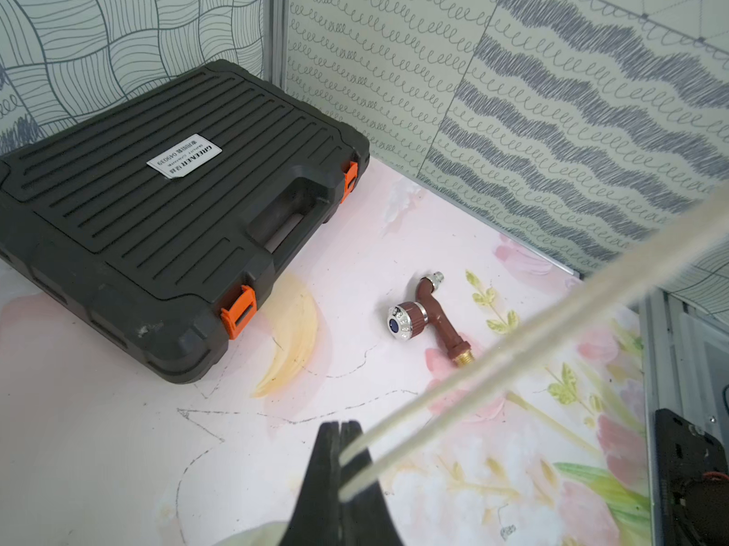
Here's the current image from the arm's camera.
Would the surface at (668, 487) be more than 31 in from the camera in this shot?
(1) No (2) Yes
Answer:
(1) No
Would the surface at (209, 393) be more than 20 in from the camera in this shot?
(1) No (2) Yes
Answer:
(1) No
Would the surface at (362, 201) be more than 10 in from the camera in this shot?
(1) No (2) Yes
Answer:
(2) Yes
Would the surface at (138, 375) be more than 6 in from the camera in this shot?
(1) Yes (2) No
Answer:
(1) Yes
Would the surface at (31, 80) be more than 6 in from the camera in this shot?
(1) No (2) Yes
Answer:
(2) Yes
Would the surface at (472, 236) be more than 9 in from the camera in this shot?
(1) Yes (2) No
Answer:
(1) Yes
